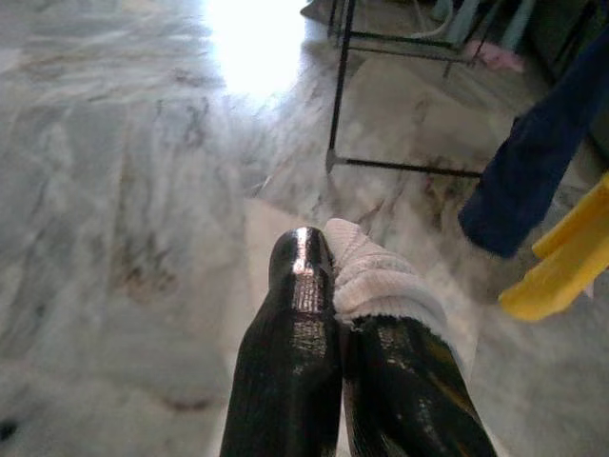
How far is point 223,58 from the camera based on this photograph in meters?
1.343

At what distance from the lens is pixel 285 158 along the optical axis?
3.502 feet

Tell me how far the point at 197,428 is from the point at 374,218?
600 mm

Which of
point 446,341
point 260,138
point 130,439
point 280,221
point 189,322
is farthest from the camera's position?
point 260,138

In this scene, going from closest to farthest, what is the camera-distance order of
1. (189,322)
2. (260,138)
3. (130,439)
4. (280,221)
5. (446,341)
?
(446,341) < (130,439) < (189,322) < (280,221) < (260,138)

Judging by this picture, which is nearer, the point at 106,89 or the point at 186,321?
the point at 186,321

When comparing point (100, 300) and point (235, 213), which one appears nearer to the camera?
point (100, 300)

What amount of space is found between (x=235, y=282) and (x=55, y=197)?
1.635 ft

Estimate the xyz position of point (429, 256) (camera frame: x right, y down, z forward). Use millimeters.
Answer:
(292, 68, 910)

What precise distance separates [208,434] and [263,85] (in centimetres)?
103.5

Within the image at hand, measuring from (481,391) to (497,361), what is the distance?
8.0cm

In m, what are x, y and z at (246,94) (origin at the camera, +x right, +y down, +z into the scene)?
(-0.193, -0.428, 1.230)

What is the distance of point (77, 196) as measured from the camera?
0.923 m

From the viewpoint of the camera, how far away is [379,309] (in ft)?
0.202

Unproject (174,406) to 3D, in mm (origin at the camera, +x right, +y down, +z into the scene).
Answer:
(-233, 315, 673)

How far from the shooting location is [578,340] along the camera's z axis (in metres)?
0.829

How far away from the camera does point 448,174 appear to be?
3.474ft

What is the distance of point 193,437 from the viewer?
0.644 meters

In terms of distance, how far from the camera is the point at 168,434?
0.643 m

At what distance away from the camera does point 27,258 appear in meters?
0.825

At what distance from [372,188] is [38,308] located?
0.810 metres

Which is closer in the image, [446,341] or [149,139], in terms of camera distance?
[446,341]

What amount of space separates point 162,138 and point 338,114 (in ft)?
1.630
